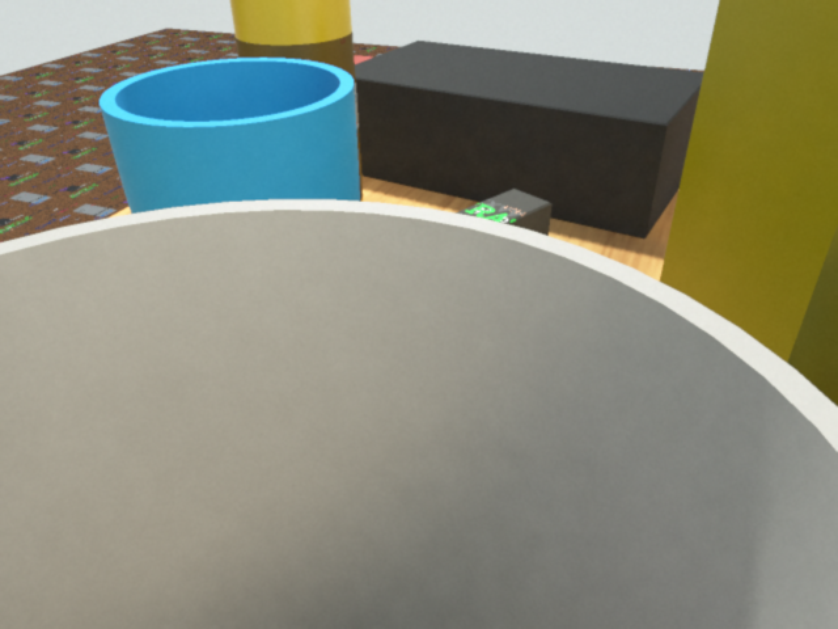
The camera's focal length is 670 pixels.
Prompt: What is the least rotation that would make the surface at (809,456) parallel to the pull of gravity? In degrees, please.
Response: 6

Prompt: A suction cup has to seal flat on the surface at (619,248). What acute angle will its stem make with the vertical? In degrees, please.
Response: 0

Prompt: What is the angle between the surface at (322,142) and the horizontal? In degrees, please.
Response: 90

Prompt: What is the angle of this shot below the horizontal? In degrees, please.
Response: 34

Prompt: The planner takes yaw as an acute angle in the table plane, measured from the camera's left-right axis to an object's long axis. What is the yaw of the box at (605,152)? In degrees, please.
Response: 31

